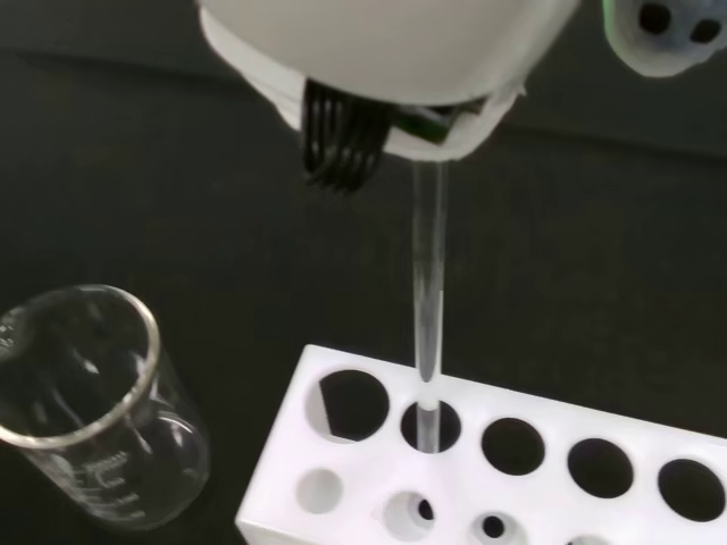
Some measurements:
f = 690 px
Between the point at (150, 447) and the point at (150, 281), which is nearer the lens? The point at (150, 447), by the look of it.
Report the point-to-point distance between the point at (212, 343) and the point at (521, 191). Somewhere around 0.202 m.
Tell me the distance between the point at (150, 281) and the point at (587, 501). About 0.273 m apart.
